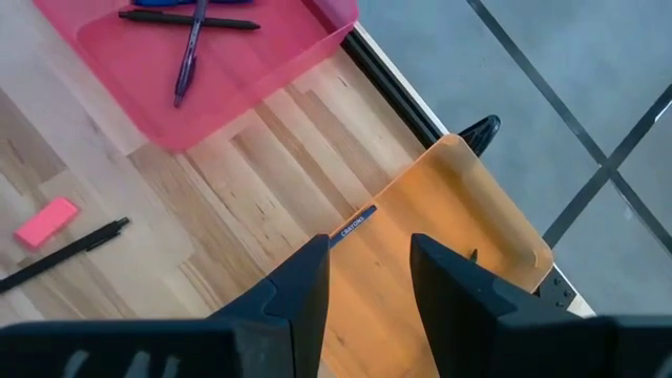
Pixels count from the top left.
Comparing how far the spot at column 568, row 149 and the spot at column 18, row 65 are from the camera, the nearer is the spot at column 18, row 65.
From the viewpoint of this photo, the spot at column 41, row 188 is 12 inches away.
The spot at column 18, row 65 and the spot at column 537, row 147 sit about 71 inches from each other.
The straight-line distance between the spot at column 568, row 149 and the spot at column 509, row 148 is 14 inches.
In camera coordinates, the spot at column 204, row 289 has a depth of 13 inches.
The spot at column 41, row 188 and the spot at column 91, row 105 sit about 4 inches from each other.
